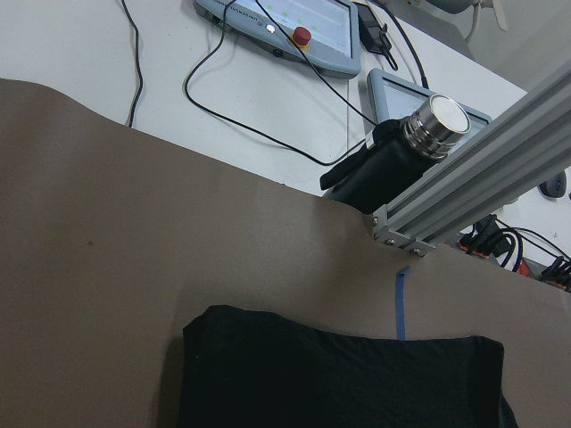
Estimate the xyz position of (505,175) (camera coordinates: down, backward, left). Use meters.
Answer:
(-0.033, -0.327, -0.173)

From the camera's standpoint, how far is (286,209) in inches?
15.71

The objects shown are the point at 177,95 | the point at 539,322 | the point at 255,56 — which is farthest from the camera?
the point at 255,56

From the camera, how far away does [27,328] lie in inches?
10.17

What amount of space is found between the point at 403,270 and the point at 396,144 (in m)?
0.13

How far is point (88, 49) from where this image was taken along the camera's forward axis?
0.52m

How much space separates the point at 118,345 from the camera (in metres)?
0.28

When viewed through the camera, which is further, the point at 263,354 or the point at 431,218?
the point at 431,218

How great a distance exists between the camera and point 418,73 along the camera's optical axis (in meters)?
0.86

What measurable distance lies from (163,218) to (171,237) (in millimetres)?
18

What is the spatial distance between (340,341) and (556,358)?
0.30m

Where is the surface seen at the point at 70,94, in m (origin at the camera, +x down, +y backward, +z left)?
(-0.141, -0.480, 0.249)

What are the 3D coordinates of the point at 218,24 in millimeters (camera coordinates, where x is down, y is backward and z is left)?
(-304, -656, 107)

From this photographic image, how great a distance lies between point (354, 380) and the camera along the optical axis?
1.119 feet

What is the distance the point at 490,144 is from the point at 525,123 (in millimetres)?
29

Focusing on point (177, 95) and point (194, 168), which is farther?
point (177, 95)

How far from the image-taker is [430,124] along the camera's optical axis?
374mm

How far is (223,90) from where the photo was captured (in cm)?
59.4

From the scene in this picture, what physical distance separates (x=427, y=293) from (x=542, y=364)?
16.4 cm

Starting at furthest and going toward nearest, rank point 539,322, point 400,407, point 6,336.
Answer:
point 539,322 > point 400,407 > point 6,336

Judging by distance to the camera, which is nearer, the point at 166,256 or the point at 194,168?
the point at 166,256

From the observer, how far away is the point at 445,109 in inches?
14.95

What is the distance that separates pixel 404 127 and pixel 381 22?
602mm
